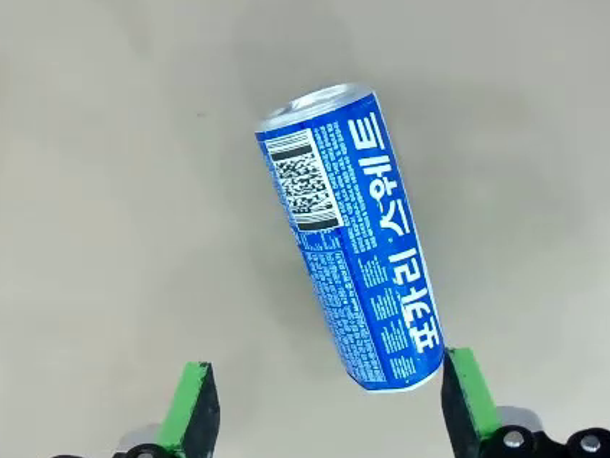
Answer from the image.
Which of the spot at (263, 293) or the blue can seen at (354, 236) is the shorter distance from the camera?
the blue can seen at (354, 236)
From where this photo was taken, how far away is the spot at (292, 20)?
20.9 centimetres
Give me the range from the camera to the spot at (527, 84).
21.3 centimetres
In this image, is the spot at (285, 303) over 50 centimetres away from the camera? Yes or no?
no
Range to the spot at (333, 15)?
20.8 centimetres
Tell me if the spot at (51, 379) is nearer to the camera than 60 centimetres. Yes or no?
yes
